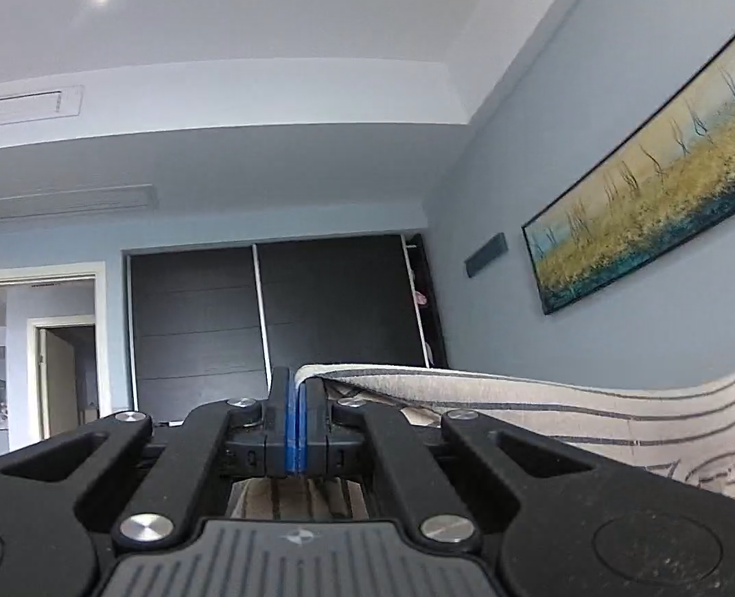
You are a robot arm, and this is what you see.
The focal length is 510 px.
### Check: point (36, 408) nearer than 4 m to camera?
Yes

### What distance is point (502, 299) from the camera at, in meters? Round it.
2.4

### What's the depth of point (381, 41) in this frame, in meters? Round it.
2.1

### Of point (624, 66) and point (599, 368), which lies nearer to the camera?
point (624, 66)

